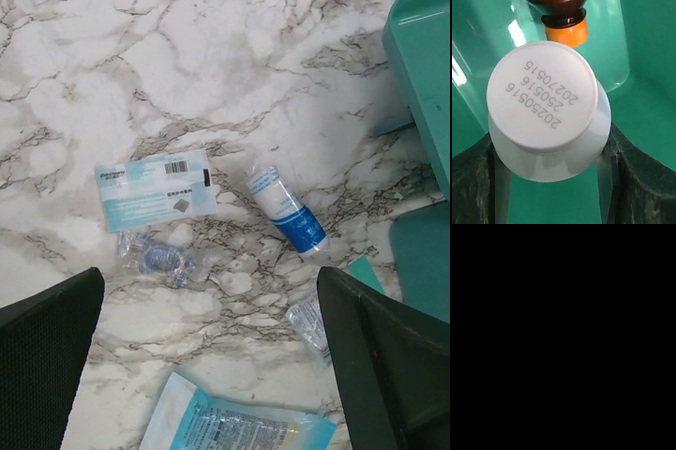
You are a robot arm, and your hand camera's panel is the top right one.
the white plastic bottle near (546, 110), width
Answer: 4.4 centimetres
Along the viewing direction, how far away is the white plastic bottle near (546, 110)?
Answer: 8.1 centimetres
